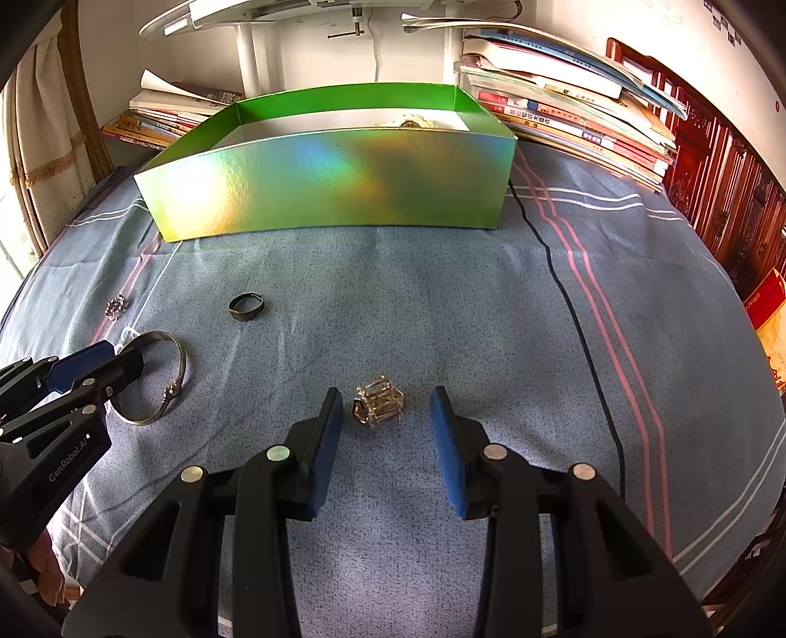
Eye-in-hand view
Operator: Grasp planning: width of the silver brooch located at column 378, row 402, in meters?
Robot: about 0.023 meters
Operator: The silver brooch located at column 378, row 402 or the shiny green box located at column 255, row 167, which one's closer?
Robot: the silver brooch
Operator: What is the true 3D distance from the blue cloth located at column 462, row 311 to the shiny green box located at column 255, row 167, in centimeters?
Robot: about 15.5 centimeters
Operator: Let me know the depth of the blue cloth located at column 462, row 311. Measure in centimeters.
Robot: about 16.1 centimeters
